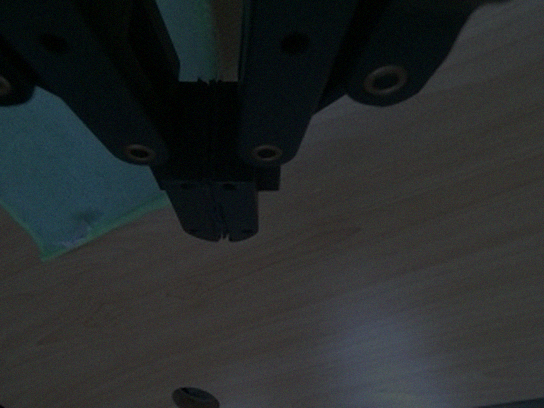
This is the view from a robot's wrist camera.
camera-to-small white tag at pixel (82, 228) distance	257 mm
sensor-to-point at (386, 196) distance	220 mm
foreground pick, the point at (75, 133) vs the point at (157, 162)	the point at (157, 162)
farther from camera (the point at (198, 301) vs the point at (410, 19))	the point at (198, 301)
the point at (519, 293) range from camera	249 mm
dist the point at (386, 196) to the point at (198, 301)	163 mm
